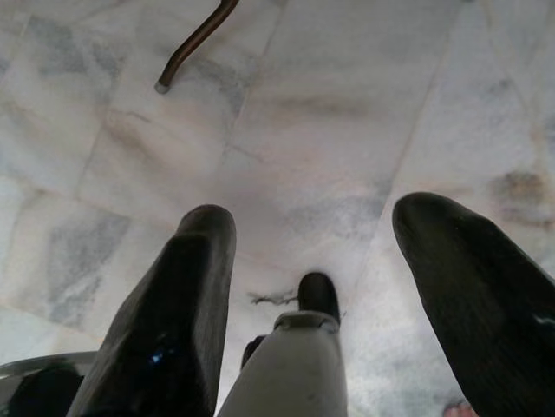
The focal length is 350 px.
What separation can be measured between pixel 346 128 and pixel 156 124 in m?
0.387

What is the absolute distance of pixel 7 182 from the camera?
0.772 meters

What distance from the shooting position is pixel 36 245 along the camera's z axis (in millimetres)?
725

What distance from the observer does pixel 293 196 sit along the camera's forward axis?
0.653 meters

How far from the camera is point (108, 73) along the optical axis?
2.484 ft

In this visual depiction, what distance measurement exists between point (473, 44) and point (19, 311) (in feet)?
3.413

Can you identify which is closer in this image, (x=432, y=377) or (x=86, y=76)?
(x=432, y=377)

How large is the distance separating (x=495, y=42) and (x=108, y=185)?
0.799 m

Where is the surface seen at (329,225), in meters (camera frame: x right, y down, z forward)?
(0.095, 0.035, 0.639)

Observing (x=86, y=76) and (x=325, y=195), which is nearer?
(x=325, y=195)

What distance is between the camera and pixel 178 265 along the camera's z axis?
0.065 meters

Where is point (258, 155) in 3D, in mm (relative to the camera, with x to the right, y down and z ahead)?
(-36, -98, 679)

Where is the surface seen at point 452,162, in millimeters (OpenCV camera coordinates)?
(310, -79, 619)

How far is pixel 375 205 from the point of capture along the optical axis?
63.1 cm

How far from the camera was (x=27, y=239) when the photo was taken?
0.731 metres

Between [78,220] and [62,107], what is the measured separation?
0.264m

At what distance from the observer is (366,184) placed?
63.7cm

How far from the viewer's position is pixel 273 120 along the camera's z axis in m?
0.686

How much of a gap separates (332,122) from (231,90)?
214 mm

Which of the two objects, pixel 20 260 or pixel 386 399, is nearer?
pixel 386 399

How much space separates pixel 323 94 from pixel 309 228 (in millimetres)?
263
